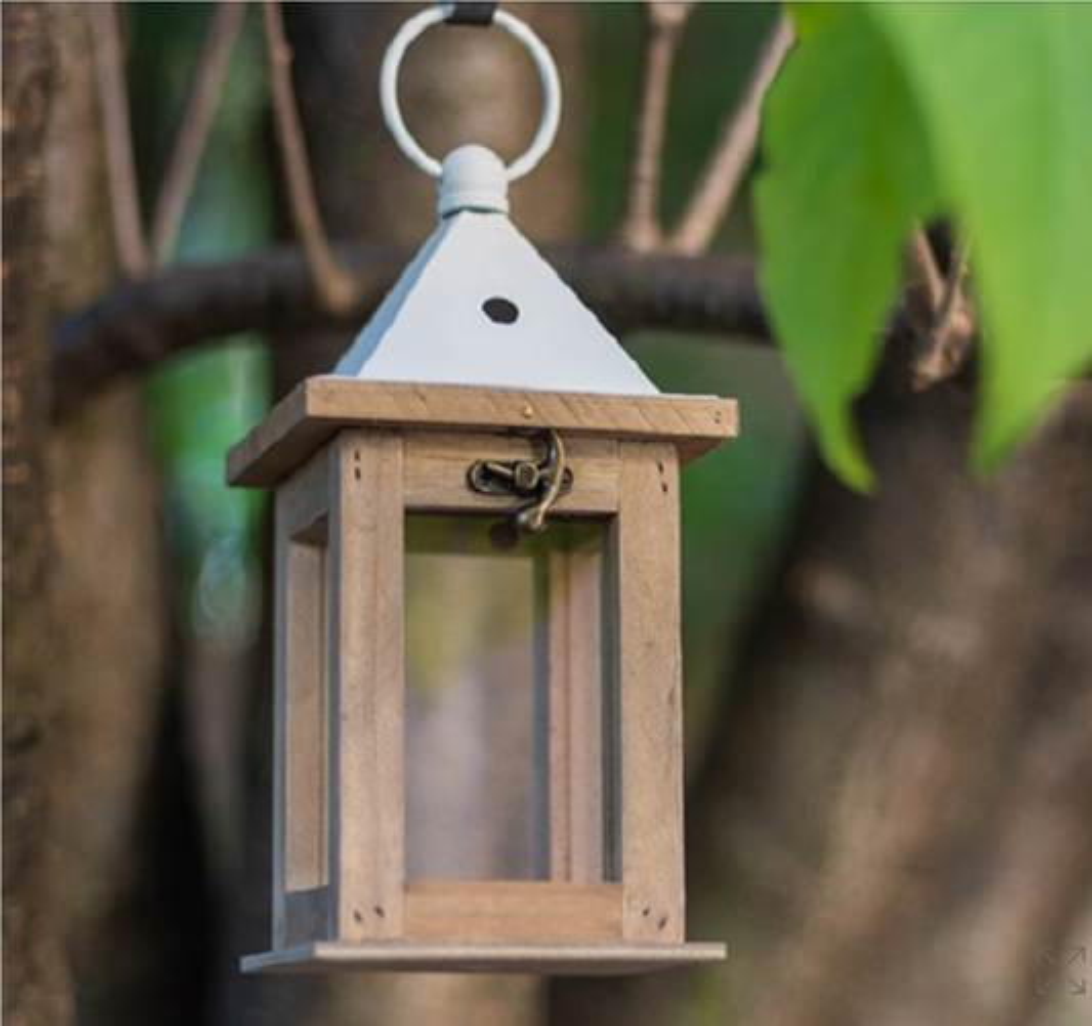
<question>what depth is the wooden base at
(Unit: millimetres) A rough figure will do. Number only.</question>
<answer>797</answer>
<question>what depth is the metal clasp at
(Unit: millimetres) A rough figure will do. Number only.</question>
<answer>832</answer>
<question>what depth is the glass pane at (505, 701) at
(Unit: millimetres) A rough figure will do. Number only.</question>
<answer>864</answer>
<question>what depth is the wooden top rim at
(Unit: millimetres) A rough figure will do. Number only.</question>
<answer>820</answer>
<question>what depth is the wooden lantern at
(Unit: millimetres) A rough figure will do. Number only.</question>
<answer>849</answer>
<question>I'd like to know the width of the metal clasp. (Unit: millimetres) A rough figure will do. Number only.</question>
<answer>26</answer>
